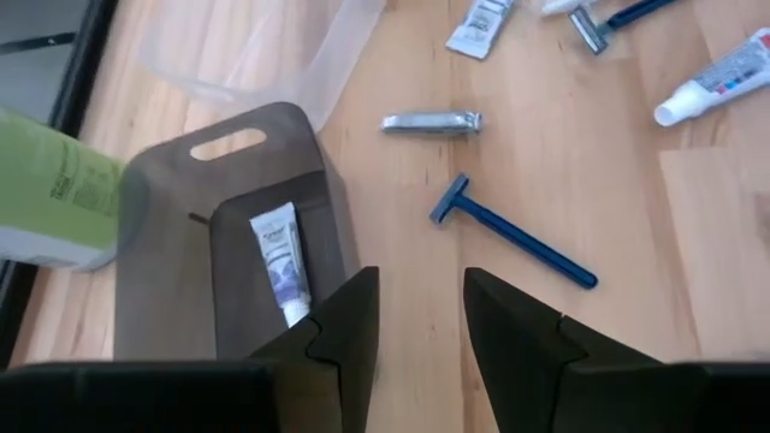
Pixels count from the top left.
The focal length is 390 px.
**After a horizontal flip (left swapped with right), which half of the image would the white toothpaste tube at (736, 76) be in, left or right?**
Left

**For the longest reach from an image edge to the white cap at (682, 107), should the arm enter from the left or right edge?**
Left

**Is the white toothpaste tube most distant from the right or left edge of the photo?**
Left

